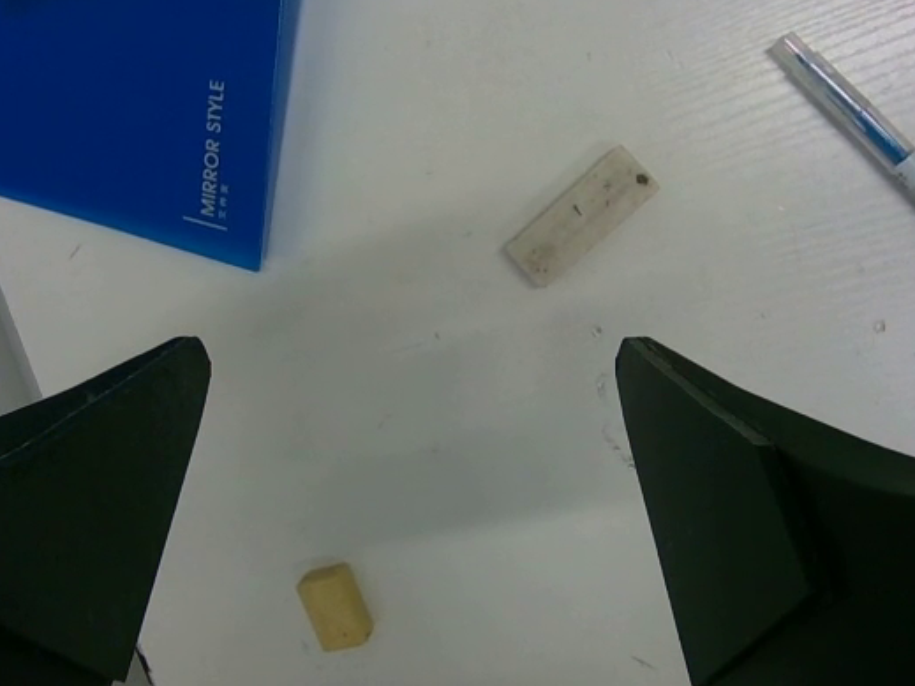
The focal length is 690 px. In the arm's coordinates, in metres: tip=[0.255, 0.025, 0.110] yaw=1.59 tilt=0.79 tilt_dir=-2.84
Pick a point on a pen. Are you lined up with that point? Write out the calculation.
Pen: at (891, 152)
Spot straight below the gripper: (506, 279)
Gap right in the image ≈ 0.123 m
Gap up in the image ≈ 0.045 m
Image right, in the arm's axes = (cos(yaw), sin(yaw)) = (cos(1.59), sin(1.59)) = (-0.019, 1.000)
Image up, in the arm's axes = (-sin(yaw), cos(yaw)) = (-1.000, -0.019)
Move = gap right × image right + gap up × image up = 0.123 × (-0.019, 1.000) + 0.045 × (-1.000, -0.019) = (-0.047, 0.122) m
Goal = tip + move = (0.255, 0.025) + (-0.047, 0.122) = (0.208, 0.147) m
Distance to move = √((-0.047)² + 0.122²) = 0.131 m
Lined up (within 0.02 m)? 0.131 ≥ 0.02, so no
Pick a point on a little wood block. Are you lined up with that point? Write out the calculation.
Little wood block: at (577, 214)
Spot straight below the gripper: (506, 279)
Gap right in the image ≈ 0.026 m
Gap up in the image ≈ 0.024 m
Image right, in the arm's axes = (cos(yaw), sin(yaw)) = (cos(1.59), sin(1.59)) = (-0.019, 1.000)
Image up, in the arm's axes = (-sin(yaw), cos(yaw)) = (-1.000, -0.019)
Move = gap right × image right + gap up × image up = 0.026 × (-0.019, 1.000) + 0.024 × (-1.000, -0.019) = (-0.024, 0.026) m
Goal = tip + move = (0.255, 0.025) + (-0.024, 0.026) = (0.231, 0.051) m
Distance to move = √((-0.024)² + 0.026²) = 0.035 m
Lined up (within 0.02 m)? 0.035 ≥ 0.02, so no
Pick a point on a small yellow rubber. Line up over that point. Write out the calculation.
Small yellow rubber: at (335, 607)
Spot straight below the gripper: (506, 279)
Gap right in the image ≈ -0.071 m
Gap up in the image ≈ -0.142 m
Image right, in the arm's axes = (cos(yaw), sin(yaw)) = (cos(1.59), sin(1.59)) = (-0.019, 1.000)
Image up, in the arm's axes = (-sin(yaw), cos(yaw)) = (-1.000, -0.019)
Move = gap right × image right + gap up × image up = -0.071 × (-0.019, 1.000) + (-0.142) × (-1.000, -0.019) = (0.143, -0.068) m
Goal = tip + move = (0.255, 0.025) + (0.143, -0.068) = (0.398, -0.043) m
Distance to move = √(0.143² + (-0.068)²) = 0.158 m
Lined up before the move (within 0.02 m)? 0.158 ≥ 0.02, so no
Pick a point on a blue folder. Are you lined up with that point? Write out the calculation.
Blue folder: at (81, 20)
Spot straight below the gripper: (506, 279)
Gap right in the image ≈ -0.176 m
Gap up in the image ≈ 0.103 m
Image right, in the arm's axes = (cos(yaw), sin(yaw)) = (cos(1.59), sin(1.59)) = (-0.019, 1.000)
Image up, in the arm's axes = (-sin(yaw), cos(yaw)) = (-1.000, -0.019)
Move = gap right × image right + gap up × image up = -0.176 × (-0.019, 1.000) + 0.103 × (-1.000, -0.019) = (-0.100, -0.178) m
Goal = tip + move = (0.255, 0.025) + (-0.100, -0.178) = (0.155, -0.153) m
Distance to move = √((-0.100)² + (-0.178)²) = 0.204 m
Lined up (within 0.02 m)? 0.204 ≥ 0.02, so no
